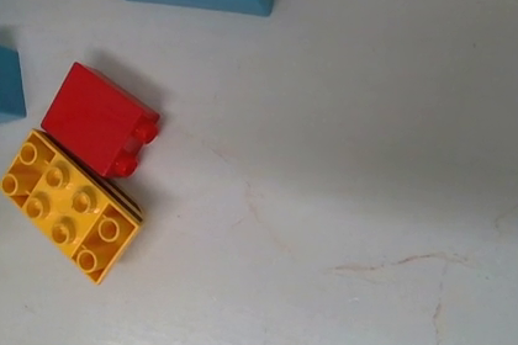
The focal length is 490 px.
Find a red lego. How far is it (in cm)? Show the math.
Position in the image: (101, 121)
Edge pixels: (57, 95), (139, 152)
Apparent span = sqrt((139 - 57)**2 + (152 - 95)**2) = 100 px
Physical span ~ 4.1 cm
Depth = focal length * physical span / apparent span = 490 * 4.1 / 100 = 20.1 cm
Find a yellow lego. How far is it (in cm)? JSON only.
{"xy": [70, 205], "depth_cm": 19.0}
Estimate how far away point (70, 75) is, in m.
0.197
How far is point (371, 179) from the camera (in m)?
0.172
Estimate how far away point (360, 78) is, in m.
0.172
